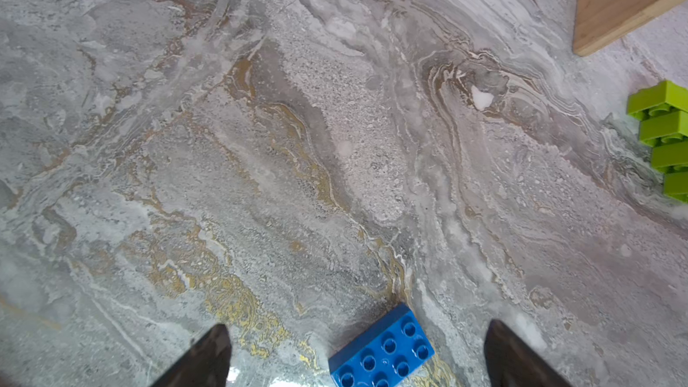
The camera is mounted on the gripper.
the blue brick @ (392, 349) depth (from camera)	18.8 cm.
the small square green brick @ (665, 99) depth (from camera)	24.9 cm.
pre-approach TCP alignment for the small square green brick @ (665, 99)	26.0 cm to the right, 2.6 cm up.
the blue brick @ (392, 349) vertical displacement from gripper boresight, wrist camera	9.3 cm down.
